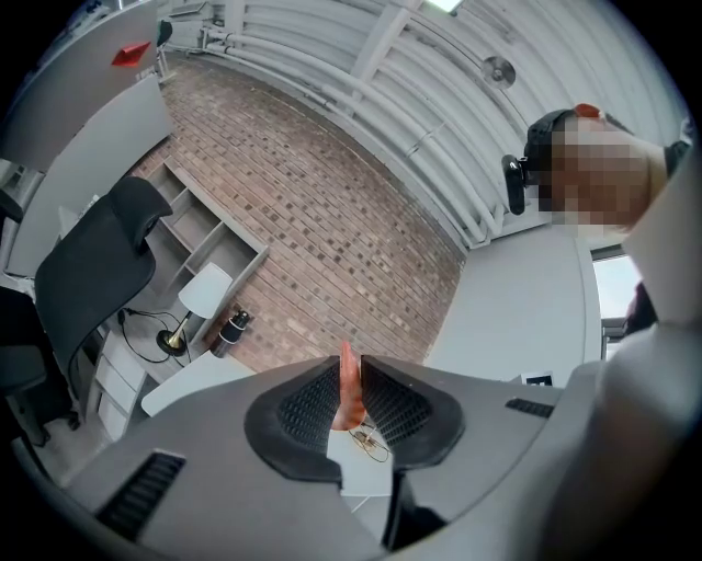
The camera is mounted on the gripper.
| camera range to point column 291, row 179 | 96.1 centimetres |
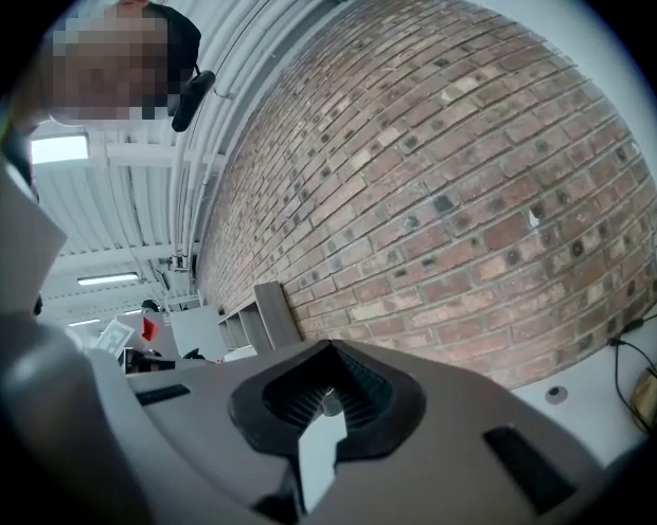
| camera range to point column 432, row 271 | 34.0 centimetres |
